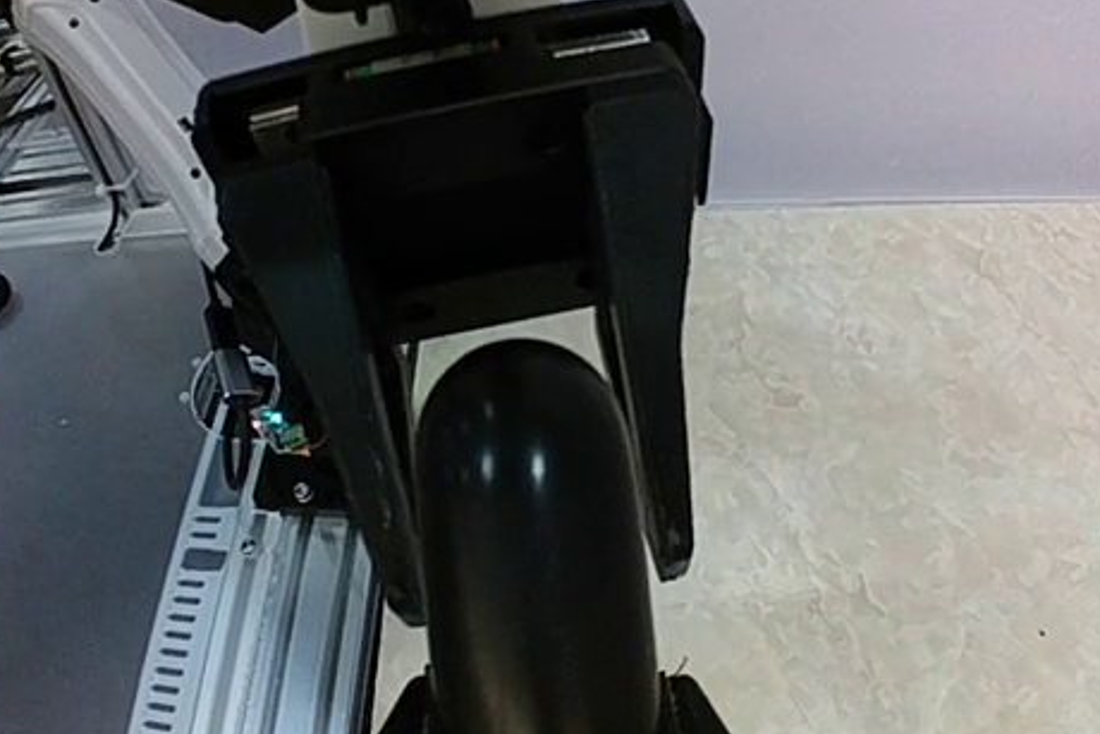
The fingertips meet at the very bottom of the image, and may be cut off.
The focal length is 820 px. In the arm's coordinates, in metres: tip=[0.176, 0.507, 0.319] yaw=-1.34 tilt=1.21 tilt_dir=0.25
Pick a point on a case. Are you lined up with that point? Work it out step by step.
Case: pixel (539, 608)
Where the gripper would land, going straight down: (553, 713)
Gap right in the image: about 0.001 m
Gap up in the image: about 0.005 m
Image right, in the arm's axes = (cos(yaw), sin(yaw)) = (cos(-1.34), sin(-1.34)) = (0.229, -0.973)
Image up, in the arm's axes = (-sin(yaw), cos(yaw)) = (0.973, 0.229)
Move = gap right * image right + gap up * image up = 0.001 * (0.229, -0.973) + 0.005 * (0.973, 0.229) = (0.005, 0.000) m
Goal = tip + move = (0.176, 0.507) + (0.005, 0.000) = (0.181, 0.507) m
Length of the move = sqrt(0.005^2 + 0.000^2) = 0.005 m
Lined up (within 0.02 m)? 0.005 < 0.02, so yes
